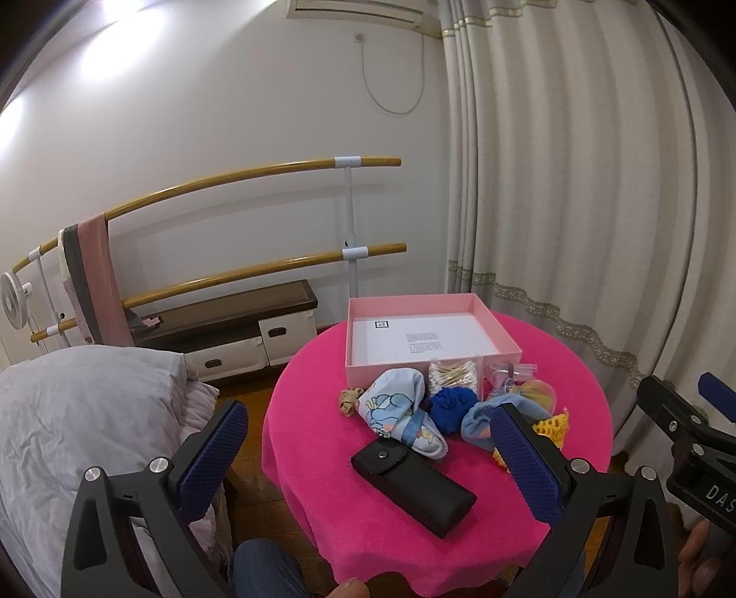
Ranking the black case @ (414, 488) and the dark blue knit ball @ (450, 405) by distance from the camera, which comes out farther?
the dark blue knit ball
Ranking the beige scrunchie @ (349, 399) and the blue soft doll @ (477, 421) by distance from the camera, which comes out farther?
the beige scrunchie
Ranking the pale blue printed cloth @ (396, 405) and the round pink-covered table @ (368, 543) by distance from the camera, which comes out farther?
the pale blue printed cloth
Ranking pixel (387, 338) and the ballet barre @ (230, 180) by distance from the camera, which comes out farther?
the ballet barre @ (230, 180)
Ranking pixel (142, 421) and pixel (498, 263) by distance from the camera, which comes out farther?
pixel (498, 263)
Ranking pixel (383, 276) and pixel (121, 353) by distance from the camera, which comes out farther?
pixel (383, 276)
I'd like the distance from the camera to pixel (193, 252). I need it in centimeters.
158.1 centimeters
